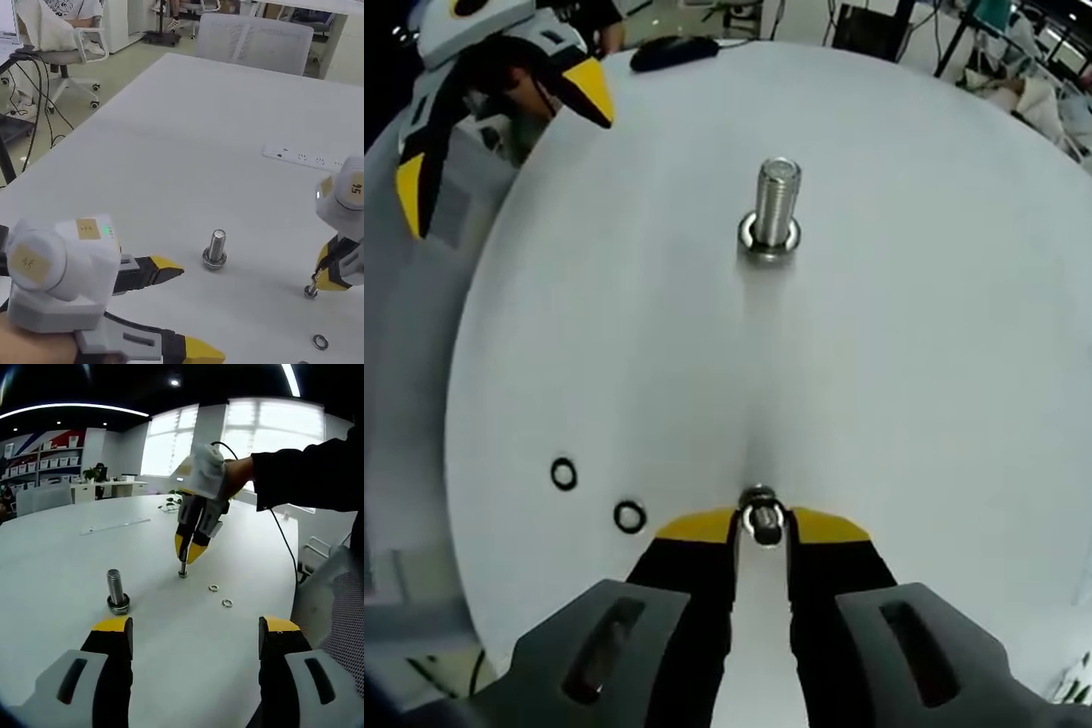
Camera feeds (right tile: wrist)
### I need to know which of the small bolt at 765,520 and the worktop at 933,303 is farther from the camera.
the worktop

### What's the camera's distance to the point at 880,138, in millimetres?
214 millimetres

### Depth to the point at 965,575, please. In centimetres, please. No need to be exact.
13 centimetres

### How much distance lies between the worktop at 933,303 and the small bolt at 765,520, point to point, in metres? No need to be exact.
0.17 metres

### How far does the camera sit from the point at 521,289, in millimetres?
188 millimetres

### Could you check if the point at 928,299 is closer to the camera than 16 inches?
yes

